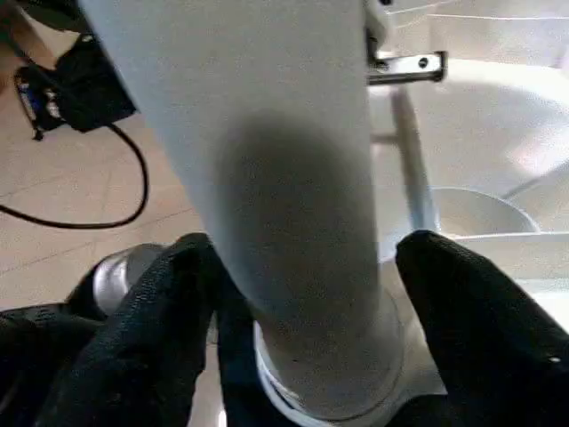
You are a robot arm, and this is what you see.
Can you tell how far pixel x=284, y=106 is from the camera, in mm?
=> It's 59 mm away.
So how far is pixel x=538, y=320 from pixel x=514, y=316, in mm?
=> Around 4 mm.
How far from the camera would you say pixel x=145, y=316 is, in mm?
=> 67 mm from the camera.
Depth to pixel x=127, y=355, please. Report lengths in mm.
=> I'd estimate 61 mm.
What's the camera's distance to pixel x=275, y=132, in mm?
=> 58 mm or so.
Measure the straight-line distance from pixel x=132, y=357 to pixel x=284, y=106. Report lengths in mm.
=> My estimate is 51 mm.
